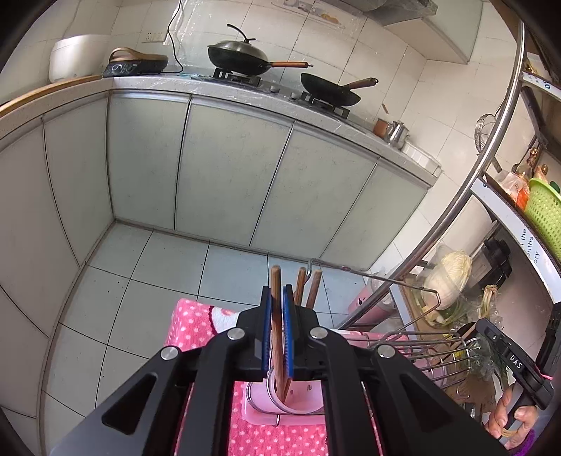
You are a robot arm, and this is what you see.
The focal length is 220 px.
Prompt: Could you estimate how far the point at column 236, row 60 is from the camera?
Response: ~68.3 cm

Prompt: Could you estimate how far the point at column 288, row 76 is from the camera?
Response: ~101.7 cm

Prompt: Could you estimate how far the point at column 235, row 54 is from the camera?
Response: ~66.0 cm

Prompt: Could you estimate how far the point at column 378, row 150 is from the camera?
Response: ~78.7 cm

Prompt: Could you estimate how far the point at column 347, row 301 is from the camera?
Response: ~117.2 cm

